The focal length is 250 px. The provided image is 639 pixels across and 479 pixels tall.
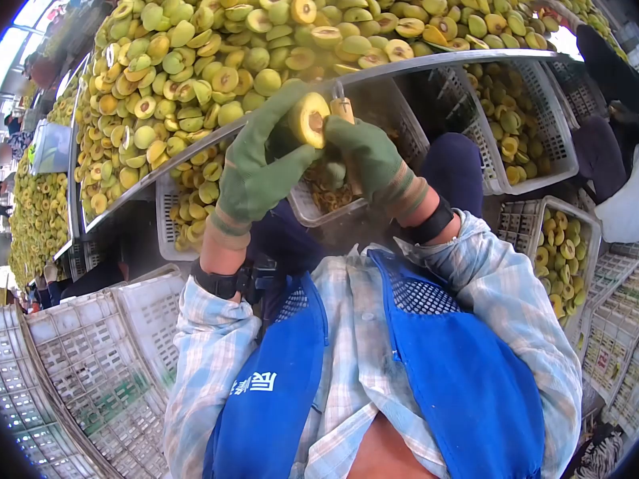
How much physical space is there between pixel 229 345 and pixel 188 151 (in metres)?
0.414

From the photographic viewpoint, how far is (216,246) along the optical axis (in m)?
0.250

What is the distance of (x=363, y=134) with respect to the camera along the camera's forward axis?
0.235 meters

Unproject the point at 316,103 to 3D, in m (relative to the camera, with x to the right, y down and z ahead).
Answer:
(-0.004, -0.141, 0.227)

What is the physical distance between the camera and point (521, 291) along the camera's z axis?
19.7 cm

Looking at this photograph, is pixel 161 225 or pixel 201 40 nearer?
pixel 201 40

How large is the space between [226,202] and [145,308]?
478mm

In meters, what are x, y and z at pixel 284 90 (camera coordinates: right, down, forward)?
(-0.035, -0.143, 0.205)

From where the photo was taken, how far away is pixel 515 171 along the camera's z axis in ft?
1.746

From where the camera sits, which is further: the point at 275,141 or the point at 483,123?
the point at 483,123

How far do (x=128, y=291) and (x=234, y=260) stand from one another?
0.423 m

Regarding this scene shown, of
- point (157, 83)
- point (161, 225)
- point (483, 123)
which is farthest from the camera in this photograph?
point (161, 225)

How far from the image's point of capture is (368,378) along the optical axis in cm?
16.3

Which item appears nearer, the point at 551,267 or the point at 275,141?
the point at 275,141

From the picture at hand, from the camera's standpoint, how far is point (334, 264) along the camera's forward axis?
0.309m

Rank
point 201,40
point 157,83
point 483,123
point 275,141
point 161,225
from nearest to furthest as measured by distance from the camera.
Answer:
point 275,141 → point 201,40 → point 157,83 → point 483,123 → point 161,225

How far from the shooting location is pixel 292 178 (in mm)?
226

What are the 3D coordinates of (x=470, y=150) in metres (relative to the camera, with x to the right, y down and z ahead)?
(0.254, -0.149, 0.337)

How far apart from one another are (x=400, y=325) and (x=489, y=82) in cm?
80.7

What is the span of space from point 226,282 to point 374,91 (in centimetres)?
65.9

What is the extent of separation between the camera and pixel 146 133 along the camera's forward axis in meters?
0.443

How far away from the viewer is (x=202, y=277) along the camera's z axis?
0.894ft

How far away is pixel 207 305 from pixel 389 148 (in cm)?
27.4
